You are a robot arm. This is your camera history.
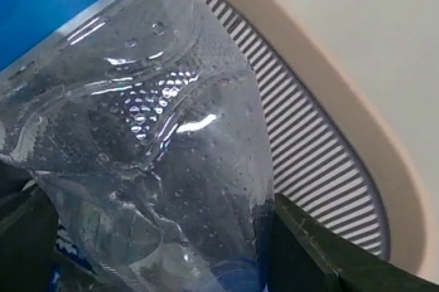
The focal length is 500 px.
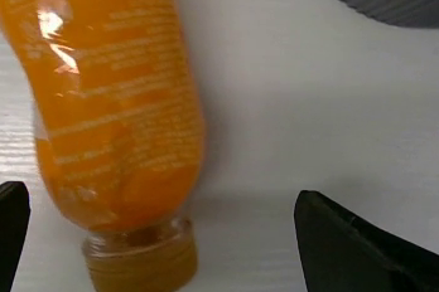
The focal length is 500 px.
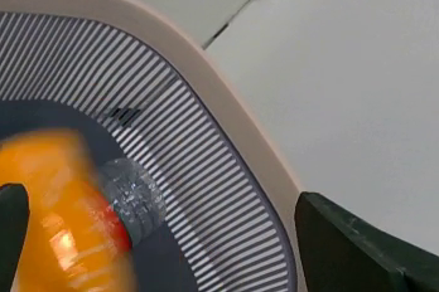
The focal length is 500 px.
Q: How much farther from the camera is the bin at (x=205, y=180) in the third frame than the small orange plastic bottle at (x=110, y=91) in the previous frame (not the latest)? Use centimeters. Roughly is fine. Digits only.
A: 22
